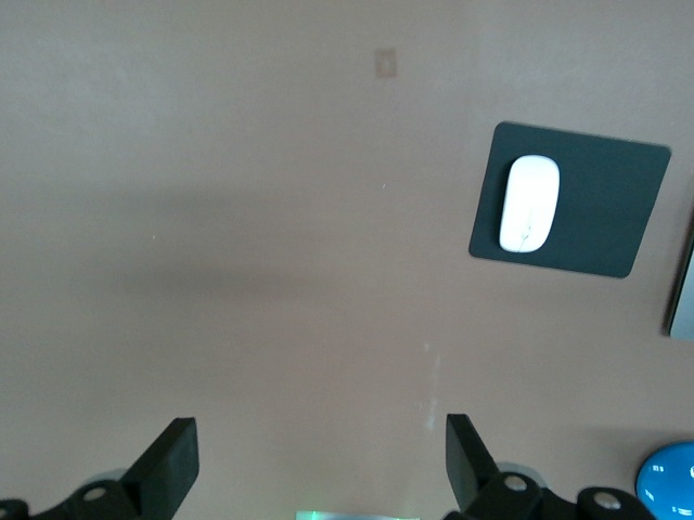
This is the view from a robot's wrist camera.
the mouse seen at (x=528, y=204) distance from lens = 0.481m
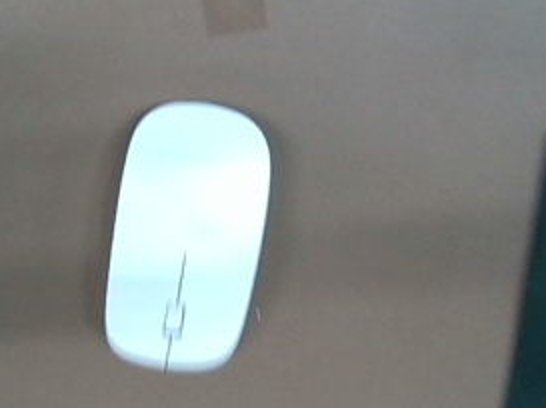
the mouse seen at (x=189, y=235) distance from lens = 0.315m
